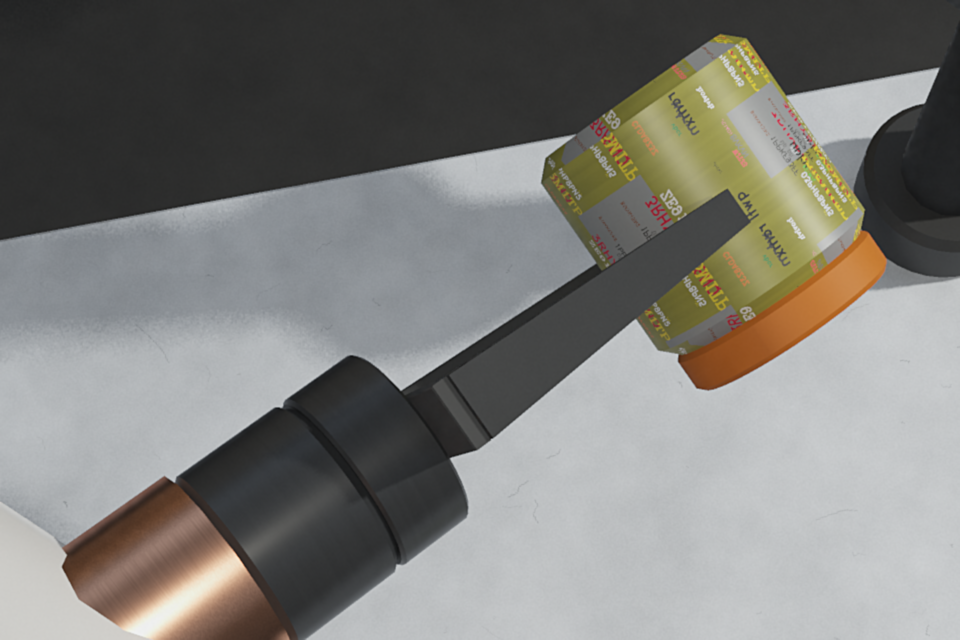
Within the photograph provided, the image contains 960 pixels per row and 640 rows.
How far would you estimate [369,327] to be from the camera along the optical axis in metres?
0.867

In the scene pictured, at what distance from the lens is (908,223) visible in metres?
0.847

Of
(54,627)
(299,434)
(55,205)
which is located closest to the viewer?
(54,627)

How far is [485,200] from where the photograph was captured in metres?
0.892

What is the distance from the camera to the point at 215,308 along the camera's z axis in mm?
871

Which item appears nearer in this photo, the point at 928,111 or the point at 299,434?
the point at 299,434

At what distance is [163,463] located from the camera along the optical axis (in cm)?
84.1

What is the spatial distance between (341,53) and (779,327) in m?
1.285

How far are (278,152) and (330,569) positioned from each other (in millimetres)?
1265

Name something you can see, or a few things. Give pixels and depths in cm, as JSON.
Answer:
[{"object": "jar", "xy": [688, 164], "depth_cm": 58.5}]

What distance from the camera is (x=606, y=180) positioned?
59.4 cm

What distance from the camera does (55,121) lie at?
70.86 inches

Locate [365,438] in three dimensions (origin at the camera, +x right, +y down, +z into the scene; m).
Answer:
(-0.034, 0.035, 0.555)

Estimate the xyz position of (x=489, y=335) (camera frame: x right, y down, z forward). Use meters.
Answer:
(0.003, 0.005, 0.645)

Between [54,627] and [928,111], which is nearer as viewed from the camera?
[54,627]

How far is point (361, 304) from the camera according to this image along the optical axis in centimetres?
87.1

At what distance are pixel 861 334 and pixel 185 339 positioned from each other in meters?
0.313

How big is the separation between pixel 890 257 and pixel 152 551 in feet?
1.478
